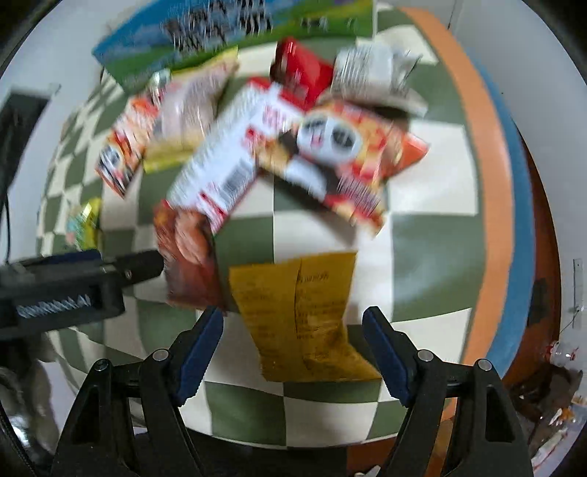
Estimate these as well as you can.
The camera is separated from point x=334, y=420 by 143 mm.
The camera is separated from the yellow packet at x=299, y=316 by 123 mm.
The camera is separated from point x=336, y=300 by 120 mm.
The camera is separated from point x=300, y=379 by 136 mm.
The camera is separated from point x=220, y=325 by 103 mm.
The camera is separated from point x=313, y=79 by 139 mm.
